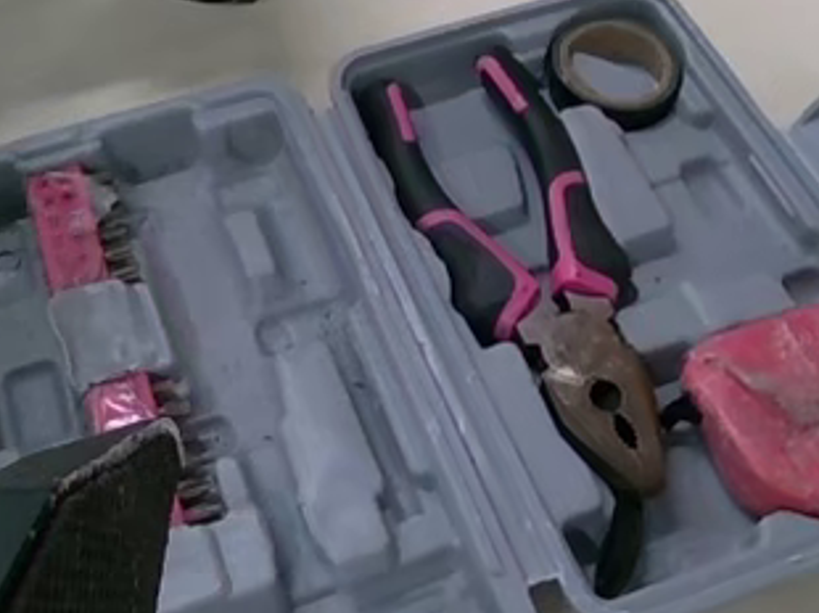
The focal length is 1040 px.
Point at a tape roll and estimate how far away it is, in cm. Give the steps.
Location: (630, 43)
Opposite edges: (551, 48), (677, 90)
Size in the image = √((677 − 551)² + (90 − 48)²) = 133 px
Real size ≈ 4.3 cm
Depth = focal length × real size ÷ size in the image = 1040 × 4.3 ÷ 133 = 33.6 cm
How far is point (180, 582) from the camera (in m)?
0.24
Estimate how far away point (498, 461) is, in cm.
26.0
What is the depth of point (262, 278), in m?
0.30
